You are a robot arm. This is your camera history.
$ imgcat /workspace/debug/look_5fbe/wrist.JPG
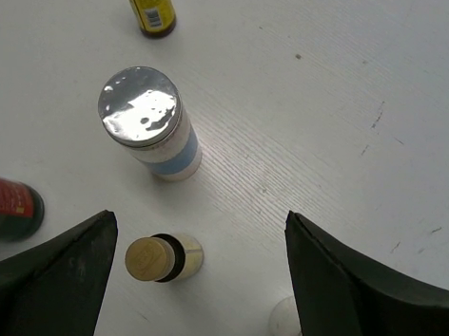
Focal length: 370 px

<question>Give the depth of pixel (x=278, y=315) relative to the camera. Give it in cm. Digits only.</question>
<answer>34.2</answer>
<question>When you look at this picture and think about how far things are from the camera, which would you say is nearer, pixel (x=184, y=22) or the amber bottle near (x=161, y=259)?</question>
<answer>amber bottle near (x=161, y=259)</answer>
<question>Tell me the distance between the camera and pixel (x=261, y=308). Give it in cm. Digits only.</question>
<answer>37.0</answer>
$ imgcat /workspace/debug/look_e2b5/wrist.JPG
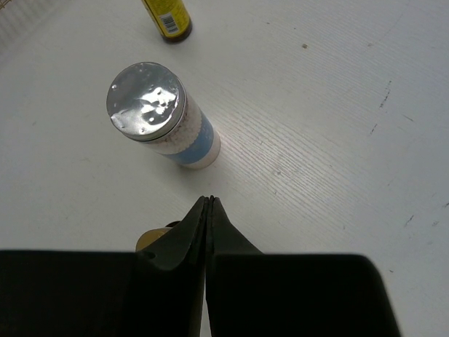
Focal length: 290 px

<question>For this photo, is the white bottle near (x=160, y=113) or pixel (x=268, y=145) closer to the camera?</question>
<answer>white bottle near (x=160, y=113)</answer>
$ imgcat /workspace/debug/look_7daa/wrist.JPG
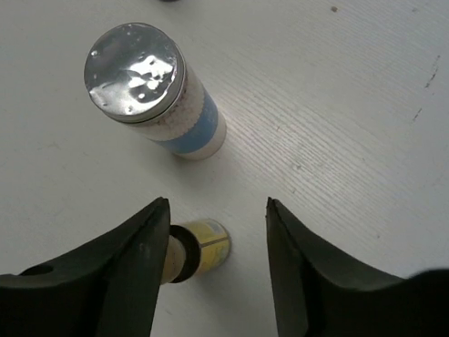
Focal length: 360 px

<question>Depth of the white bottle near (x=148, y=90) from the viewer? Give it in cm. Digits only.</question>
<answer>19.9</answer>
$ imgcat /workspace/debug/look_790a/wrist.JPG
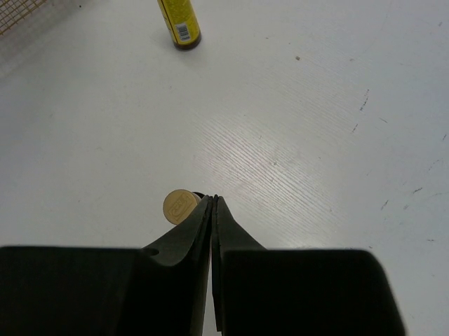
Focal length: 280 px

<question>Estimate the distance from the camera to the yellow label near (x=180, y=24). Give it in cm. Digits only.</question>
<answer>36.2</answer>
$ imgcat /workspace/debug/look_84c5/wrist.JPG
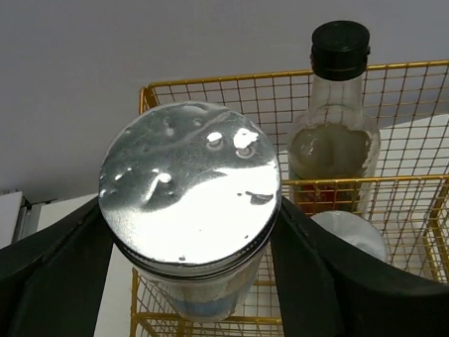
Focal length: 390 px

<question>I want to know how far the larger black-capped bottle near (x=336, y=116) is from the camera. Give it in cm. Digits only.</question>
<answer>25.2</answer>
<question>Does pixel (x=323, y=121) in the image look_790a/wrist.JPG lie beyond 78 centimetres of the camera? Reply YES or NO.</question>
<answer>NO.</answer>
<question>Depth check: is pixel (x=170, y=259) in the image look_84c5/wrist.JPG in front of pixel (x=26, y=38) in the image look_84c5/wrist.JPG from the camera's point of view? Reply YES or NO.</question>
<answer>YES.</answer>
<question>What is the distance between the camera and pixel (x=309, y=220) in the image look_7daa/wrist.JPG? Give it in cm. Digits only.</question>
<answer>31.9</answer>
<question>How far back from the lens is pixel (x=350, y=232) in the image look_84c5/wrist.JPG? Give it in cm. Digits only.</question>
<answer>25.0</answer>
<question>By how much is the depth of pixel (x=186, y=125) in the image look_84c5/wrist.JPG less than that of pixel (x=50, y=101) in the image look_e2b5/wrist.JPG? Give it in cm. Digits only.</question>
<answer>26.9</answer>
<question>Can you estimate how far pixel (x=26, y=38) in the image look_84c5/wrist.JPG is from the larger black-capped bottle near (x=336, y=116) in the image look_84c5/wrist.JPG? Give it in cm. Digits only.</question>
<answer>34.1</answer>
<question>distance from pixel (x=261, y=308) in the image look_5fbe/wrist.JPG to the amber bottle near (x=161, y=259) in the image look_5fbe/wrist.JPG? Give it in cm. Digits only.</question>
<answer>17.4</answer>
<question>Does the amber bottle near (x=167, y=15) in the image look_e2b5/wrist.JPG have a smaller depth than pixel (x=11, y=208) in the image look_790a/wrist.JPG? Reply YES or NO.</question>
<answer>YES.</answer>
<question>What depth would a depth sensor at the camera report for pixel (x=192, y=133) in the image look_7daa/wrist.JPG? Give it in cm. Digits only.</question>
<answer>26.2</answer>
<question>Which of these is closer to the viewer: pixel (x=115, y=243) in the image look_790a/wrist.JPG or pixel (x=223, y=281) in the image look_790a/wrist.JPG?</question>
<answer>pixel (x=223, y=281) in the image look_790a/wrist.JPG</answer>
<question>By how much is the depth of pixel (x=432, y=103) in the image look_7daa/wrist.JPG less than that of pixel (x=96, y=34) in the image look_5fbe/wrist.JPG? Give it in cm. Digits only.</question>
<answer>13.0</answer>
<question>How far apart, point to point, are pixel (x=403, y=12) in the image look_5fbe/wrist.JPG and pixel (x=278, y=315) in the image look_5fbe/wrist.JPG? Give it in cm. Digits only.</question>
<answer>36.1</answer>
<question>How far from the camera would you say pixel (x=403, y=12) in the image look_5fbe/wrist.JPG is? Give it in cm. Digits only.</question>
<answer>43.1</answer>
